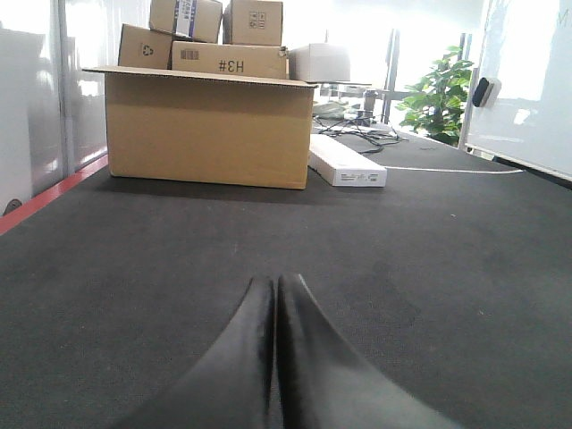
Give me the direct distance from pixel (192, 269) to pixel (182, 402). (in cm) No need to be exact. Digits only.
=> 53
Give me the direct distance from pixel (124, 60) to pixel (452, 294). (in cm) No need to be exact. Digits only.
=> 80
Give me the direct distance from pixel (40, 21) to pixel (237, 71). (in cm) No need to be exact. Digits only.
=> 40
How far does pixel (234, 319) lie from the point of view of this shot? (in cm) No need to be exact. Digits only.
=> 9
